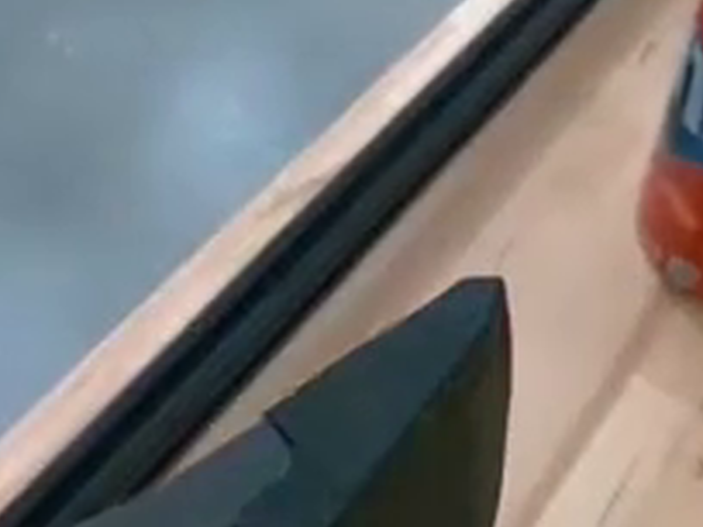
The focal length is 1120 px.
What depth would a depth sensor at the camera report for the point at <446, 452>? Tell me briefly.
Maybe 0.083 m.
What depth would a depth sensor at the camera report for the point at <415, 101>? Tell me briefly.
Maybe 0.409 m.
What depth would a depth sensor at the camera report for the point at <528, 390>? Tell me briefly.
Maybe 0.357 m.
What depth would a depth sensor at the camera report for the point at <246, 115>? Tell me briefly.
Maybe 1.559 m.
